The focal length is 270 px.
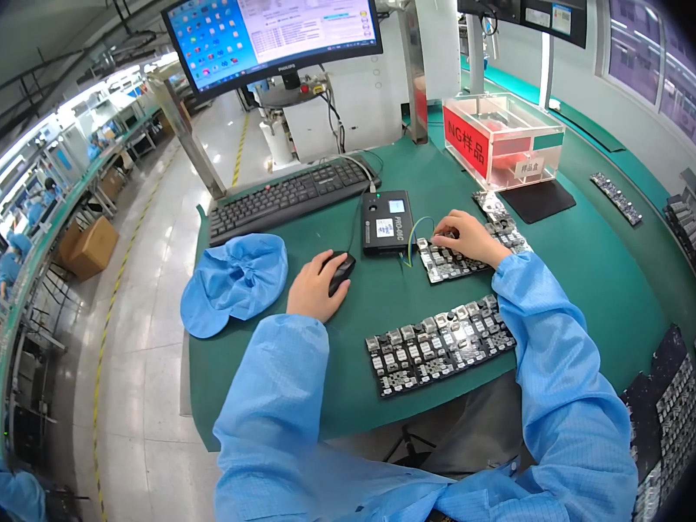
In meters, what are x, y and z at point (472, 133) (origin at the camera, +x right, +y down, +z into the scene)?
(0.299, -0.299, 0.535)

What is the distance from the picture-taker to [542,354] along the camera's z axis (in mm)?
304

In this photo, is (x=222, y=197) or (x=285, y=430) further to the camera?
(x=222, y=197)

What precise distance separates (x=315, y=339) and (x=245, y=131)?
3.167m

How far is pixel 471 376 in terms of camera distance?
0.341 meters

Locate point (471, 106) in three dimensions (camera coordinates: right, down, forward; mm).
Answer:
(359, -438, 616)

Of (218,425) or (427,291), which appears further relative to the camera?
(427,291)

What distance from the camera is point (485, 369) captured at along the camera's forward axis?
34.1cm

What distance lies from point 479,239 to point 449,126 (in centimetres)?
40.8

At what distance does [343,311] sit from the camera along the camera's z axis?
0.443 metres

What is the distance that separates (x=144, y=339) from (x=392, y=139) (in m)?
1.770

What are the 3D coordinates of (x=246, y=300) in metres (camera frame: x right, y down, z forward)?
(-0.182, 0.071, 0.458)

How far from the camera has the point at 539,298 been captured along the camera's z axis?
0.325m

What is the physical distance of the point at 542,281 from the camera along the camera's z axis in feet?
1.131

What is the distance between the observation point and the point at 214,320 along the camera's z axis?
45.7cm

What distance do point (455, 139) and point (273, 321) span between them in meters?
0.641

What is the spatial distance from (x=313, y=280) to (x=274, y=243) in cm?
15.1

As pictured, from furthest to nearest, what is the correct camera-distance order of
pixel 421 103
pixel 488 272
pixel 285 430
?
pixel 421 103 → pixel 488 272 → pixel 285 430

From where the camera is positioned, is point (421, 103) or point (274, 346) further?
point (421, 103)

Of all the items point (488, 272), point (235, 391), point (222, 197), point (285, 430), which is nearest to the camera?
point (285, 430)

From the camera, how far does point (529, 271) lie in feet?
1.158

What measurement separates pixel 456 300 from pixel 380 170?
1.254 feet

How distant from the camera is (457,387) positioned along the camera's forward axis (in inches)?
13.29
